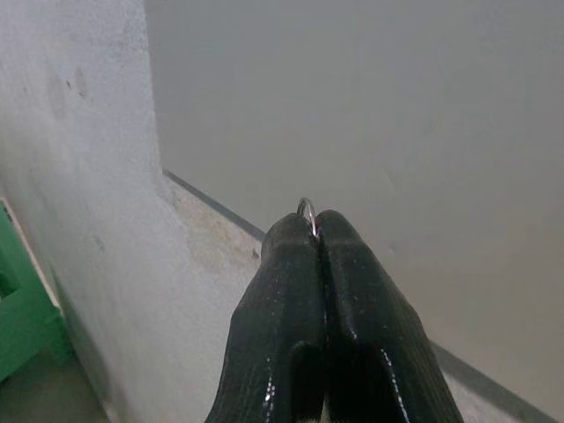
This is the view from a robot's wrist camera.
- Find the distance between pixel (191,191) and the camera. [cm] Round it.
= 22
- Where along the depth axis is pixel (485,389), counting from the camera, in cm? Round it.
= 11
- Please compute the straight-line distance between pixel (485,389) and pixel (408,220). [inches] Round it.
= 2
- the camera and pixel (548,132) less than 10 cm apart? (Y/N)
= Y
